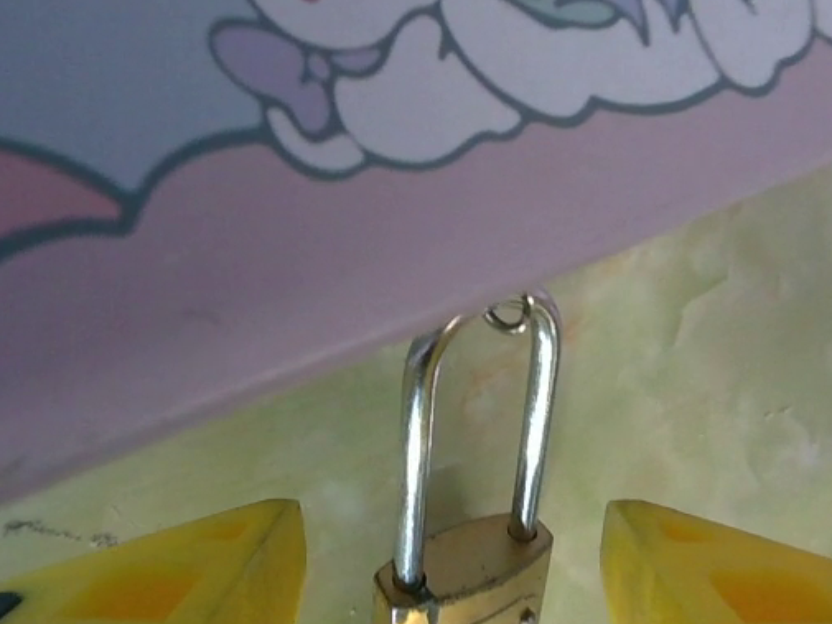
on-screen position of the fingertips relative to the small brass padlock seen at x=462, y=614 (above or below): Above.
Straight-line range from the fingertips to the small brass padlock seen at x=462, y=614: 0.020m.
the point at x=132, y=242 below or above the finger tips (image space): Above.
